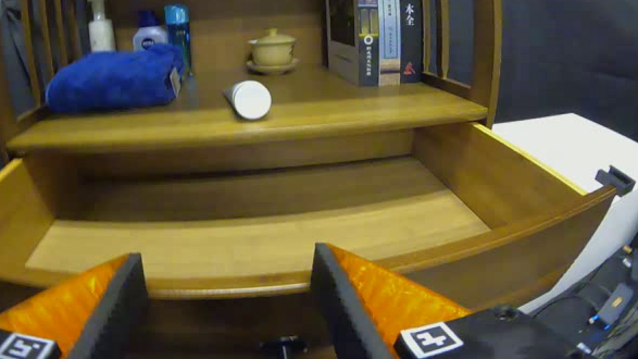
Relative to the camera, the blue cloth @ (117, 81) sits at a depth of 0.362 m.
The camera's distance to the lidded cup @ (272, 48) comes out to 0.534 m.
The white tube @ (248, 100) is at a depth of 0.332 m.
Measured from the camera, the countertop @ (326, 109) is 0.391 m away.
Comparing how far the drawer @ (260, 237) and the point at (352, 331) are from the camera, the nearer is the point at (352, 331).
The point at (475, 78) is at a depth of 0.393 m.
The distance between the lens and the point at (136, 125) is 0.336 m.
In camera coordinates, the point at (46, 188) has a depth of 0.332 m.
